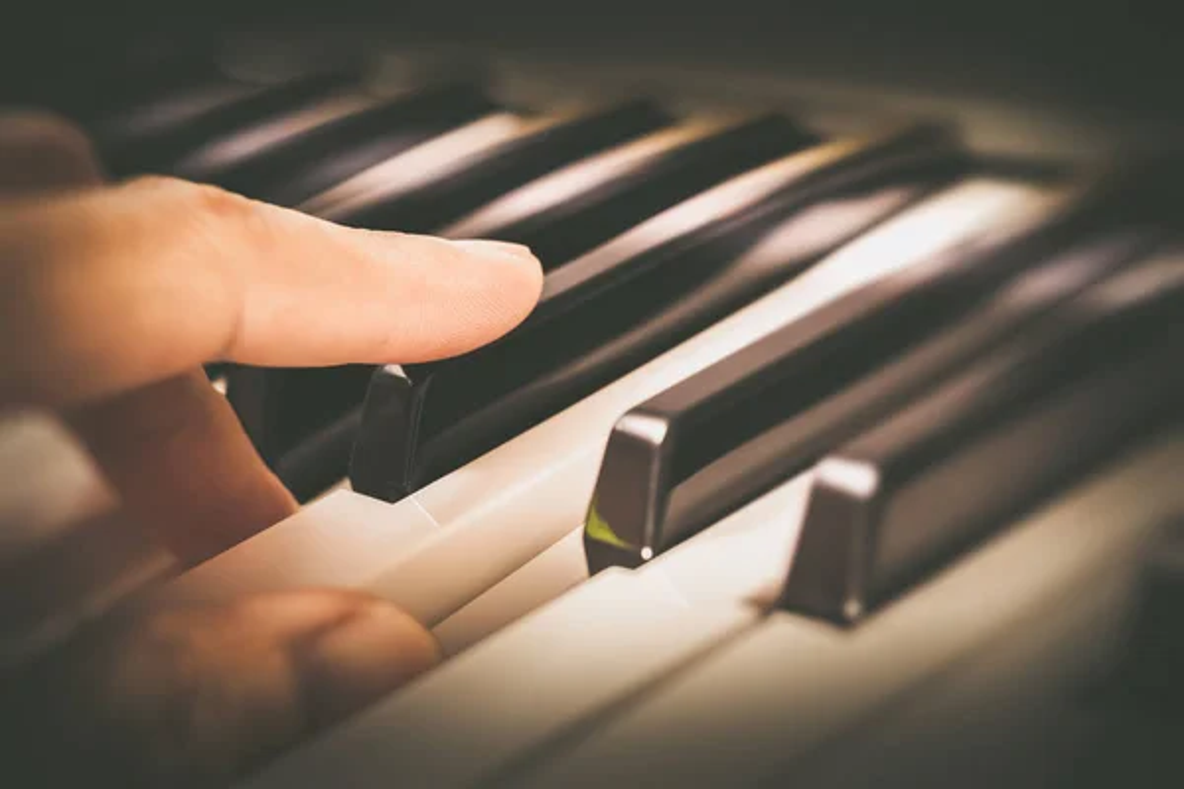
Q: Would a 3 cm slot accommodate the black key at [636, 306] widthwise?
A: yep
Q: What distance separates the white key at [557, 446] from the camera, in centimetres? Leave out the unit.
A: 25
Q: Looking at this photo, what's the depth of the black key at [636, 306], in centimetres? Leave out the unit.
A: 26
